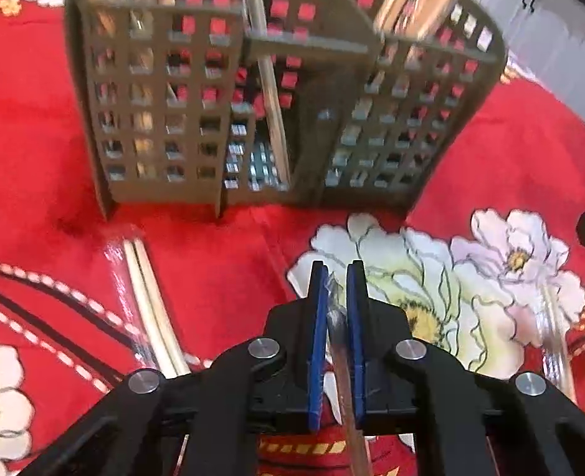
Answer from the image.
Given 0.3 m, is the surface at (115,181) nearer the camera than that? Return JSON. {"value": true}
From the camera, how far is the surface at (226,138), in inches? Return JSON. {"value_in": 6.0}
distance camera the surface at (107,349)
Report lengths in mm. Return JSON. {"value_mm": 141}
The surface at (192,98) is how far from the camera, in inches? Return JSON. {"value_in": 5.3}
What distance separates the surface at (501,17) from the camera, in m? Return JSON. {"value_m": 1.227}
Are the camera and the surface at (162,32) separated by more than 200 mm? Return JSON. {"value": false}
